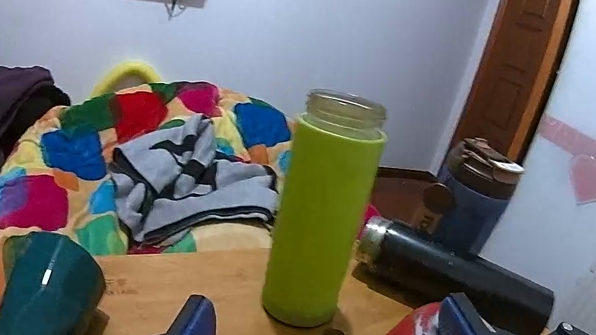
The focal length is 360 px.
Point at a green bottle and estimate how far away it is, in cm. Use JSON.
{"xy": [339, 142], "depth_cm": 21.3}
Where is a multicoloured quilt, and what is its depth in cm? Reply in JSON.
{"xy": [53, 184], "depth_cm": 50.7}
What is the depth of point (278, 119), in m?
0.969
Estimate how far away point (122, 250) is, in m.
0.496
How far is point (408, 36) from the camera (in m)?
2.071
